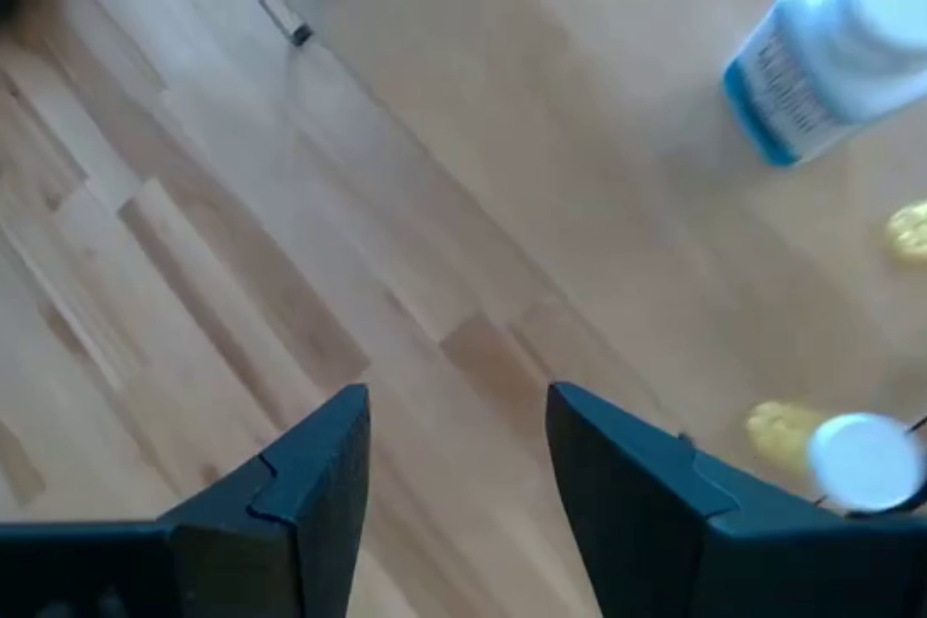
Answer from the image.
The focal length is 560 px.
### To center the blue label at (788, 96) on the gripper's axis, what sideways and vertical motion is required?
4.5 in right, then 2.3 in up

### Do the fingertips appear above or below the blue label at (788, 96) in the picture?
below

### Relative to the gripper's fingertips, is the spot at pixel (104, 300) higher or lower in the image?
higher

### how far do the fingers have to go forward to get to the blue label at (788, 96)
4.0 in

